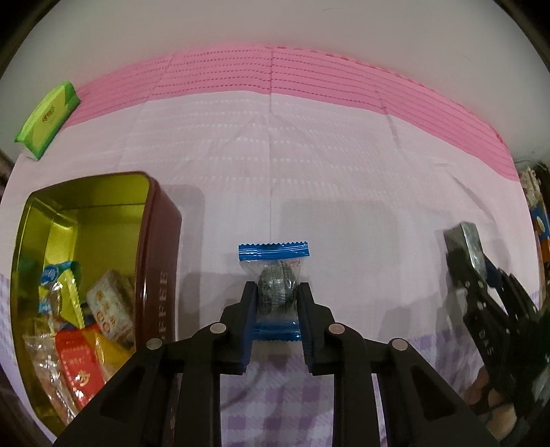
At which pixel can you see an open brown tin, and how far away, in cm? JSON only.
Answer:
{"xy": [162, 261], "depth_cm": 11.0}

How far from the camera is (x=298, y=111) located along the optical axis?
0.189 m

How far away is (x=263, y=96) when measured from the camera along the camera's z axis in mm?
194

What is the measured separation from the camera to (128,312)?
0.335ft

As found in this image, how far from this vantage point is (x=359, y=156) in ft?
0.580

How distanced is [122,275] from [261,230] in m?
0.107

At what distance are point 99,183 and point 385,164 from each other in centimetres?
24.0

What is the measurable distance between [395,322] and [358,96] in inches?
9.95

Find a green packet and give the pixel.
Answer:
(48,117)

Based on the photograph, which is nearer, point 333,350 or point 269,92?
point 333,350

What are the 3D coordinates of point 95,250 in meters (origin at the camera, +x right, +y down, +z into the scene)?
(-0.152, 0.015, 0.130)

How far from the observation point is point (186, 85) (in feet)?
0.649

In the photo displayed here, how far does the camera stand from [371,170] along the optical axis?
17.3cm

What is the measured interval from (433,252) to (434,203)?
5.4 centimetres

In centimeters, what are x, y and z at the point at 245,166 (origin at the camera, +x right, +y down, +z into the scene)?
(-2.4, -5.3, 16.3)

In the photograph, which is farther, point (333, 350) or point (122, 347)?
point (122, 347)

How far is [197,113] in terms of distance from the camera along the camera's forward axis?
0.592 ft

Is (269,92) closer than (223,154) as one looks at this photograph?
No

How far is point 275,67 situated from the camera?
0.215 m
